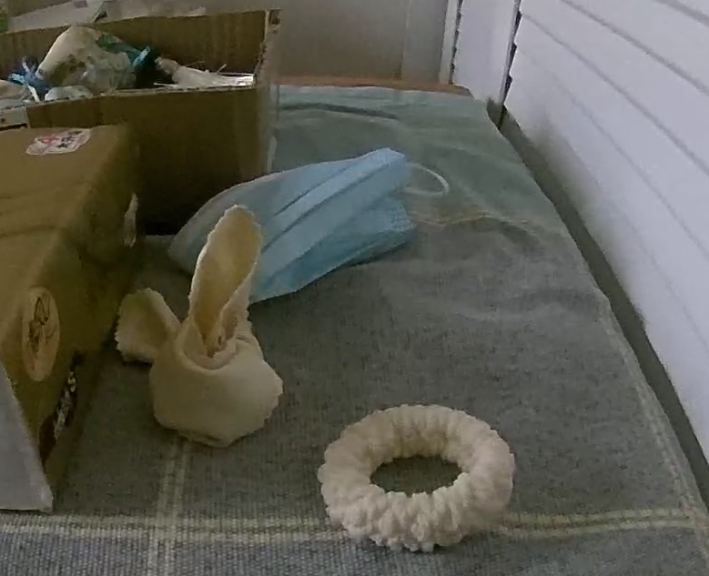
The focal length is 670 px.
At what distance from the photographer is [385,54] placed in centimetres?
98.0

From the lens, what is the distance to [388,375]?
208 mm

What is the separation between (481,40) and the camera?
737 mm

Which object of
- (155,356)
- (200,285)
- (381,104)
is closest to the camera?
(200,285)

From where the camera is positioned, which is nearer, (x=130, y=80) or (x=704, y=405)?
(x=704, y=405)

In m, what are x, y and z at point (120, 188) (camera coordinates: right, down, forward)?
(-0.080, -0.037, 0.227)

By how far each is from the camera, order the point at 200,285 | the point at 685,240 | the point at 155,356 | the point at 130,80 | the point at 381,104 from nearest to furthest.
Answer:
the point at 200,285
the point at 155,356
the point at 685,240
the point at 130,80
the point at 381,104

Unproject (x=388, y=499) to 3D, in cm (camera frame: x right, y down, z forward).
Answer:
(0.8, 5.0, 15.6)

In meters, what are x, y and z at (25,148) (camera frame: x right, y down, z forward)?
(-0.111, -0.053, 0.212)

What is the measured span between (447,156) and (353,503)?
238mm

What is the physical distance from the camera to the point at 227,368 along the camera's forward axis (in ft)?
0.58

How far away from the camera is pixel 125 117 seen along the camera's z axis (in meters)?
0.24

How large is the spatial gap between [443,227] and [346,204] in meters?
0.06

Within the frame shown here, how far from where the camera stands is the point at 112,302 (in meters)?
0.22

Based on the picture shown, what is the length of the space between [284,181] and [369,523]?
0.454ft

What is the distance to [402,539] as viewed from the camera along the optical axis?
152 mm

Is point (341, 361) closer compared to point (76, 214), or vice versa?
point (76, 214)

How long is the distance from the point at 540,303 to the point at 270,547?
136 mm

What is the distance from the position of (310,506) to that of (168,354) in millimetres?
56

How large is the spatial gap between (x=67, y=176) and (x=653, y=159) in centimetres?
22.0

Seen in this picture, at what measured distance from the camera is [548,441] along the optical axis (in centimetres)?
19.1

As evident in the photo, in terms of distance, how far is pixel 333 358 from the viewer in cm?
21.3

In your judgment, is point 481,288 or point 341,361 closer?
point 341,361
